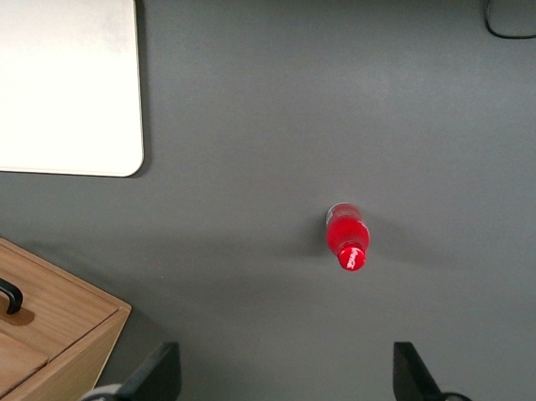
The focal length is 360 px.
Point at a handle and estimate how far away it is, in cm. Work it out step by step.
Position in the image: (15, 297)
Opposite edges: (8, 282), (16, 311)
Size in pixels = √((16 − 8)² + (311 − 282)²) = 30 px
Physical size ≈ 4.0 cm
Depth = focal length × physical size ÷ size in pixels = 360 × 4.0 ÷ 30 = 48.0 cm
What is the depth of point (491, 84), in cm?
50.1
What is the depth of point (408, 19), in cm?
48.7
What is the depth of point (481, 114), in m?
0.510
